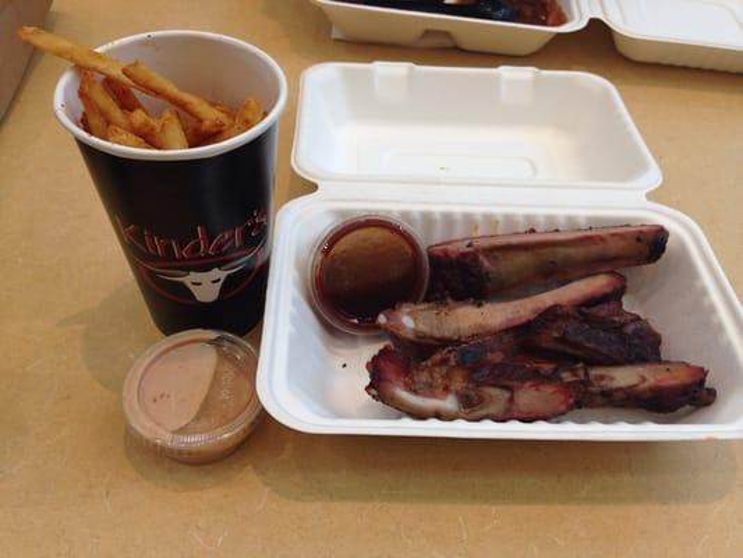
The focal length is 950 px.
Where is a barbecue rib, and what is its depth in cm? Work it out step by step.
Location: (529, 387)
Endpoints: (367, 387), (713, 389)
Size in the image = sqrt((713 - 367)^2 + (389 - 387)^2) = 346 px
Real size ≈ 14.9 cm
Depth = focal length * real size / size in the image = 950 * 14.9 / 346 = 40.9 cm
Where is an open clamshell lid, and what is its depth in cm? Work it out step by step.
Location: (466, 130)
Endpoints: (299, 119), (641, 138)
Size in the image = sqrt((641 - 299)^2 + (138 - 119)^2) = 343 px
Real size ≈ 21.5 cm
Depth = focal length * real size / size in the image = 950 * 21.5 / 343 = 59.5 cm
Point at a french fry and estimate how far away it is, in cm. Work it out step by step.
Location: (74, 53)
Endpoints: (18, 29), (138, 87)
Size in the image = sqrt((138 - 18)^2 + (87 - 29)^2) = 133 px
Real size ≈ 5.3 cm
Depth = focal length * real size / size in the image = 950 * 5.3 / 133 = 37.9 cm
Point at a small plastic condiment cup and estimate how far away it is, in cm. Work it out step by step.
Location: (193, 395)
Endpoints: (133, 435), (257, 355)
Size in the image = sqrt((257 - 133)^2 + (435 - 355)^2) = 148 px
Real size ≈ 6.3 cm
Depth = focal length * real size / size in the image = 950 * 6.3 / 148 = 40.4 cm
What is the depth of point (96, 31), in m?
0.673
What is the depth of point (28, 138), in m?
0.566
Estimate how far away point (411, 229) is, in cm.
48.6
